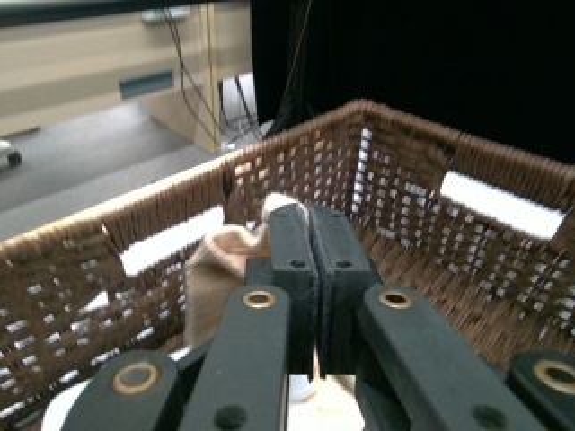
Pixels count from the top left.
[INFO] the basket wall @ <439, 180> depth value (centimetres): 31
[INFO] less depth (the surface at <288, 99> vs the surface at <56, 58>): surface at <56, 58>
[INFO] front-most of the surface at <453, 216>, the surface at <318, 108>: surface at <453, 216>
[INFO] the surface at <79, 324> distance to camera (centimetres): 22
[INFO] the surface at <272, 178> z distance from camera (centimetres): 29
